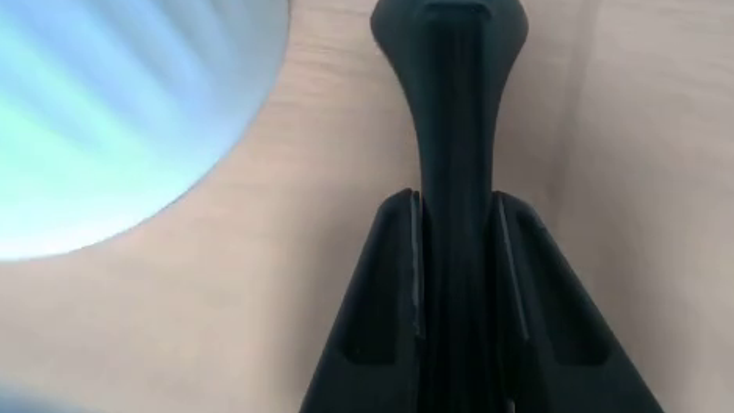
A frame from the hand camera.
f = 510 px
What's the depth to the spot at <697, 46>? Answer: 19.6 cm
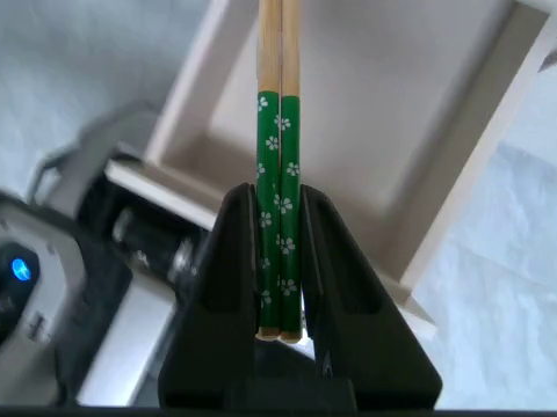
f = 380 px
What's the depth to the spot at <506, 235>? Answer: 87.7 cm
